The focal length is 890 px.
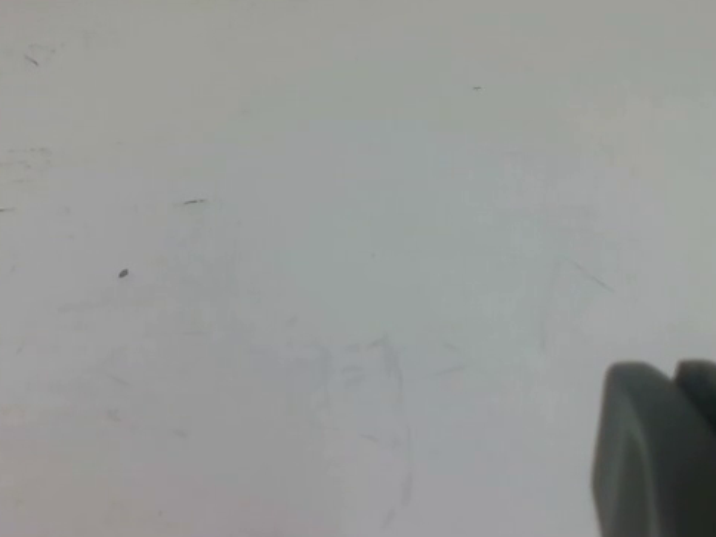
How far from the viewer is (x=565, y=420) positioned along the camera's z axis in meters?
0.319

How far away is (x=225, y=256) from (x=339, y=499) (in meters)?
0.125

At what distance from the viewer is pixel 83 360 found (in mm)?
343

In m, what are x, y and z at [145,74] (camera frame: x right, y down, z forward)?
(-0.110, -0.101, 0.465)

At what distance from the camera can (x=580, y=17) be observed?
50.5 centimetres

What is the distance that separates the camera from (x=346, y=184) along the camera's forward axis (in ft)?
1.353

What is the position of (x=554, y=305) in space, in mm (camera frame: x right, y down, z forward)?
(78, 15, 360)

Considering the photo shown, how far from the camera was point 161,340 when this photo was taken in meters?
0.349

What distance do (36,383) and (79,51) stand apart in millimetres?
218

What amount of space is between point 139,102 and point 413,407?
0.223 meters

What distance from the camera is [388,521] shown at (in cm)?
29.5

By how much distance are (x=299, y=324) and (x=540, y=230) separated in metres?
0.115

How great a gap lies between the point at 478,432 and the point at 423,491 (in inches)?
1.22

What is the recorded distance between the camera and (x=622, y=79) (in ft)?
1.525

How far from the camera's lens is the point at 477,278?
37.2cm

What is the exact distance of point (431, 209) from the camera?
0.400 meters

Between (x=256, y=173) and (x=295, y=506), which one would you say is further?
(x=256, y=173)

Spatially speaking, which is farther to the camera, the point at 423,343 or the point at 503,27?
the point at 503,27

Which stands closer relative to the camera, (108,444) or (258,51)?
(108,444)

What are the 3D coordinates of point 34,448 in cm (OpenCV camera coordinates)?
(-11.4, 6.4, 31.4)

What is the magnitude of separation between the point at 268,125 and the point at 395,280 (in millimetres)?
118
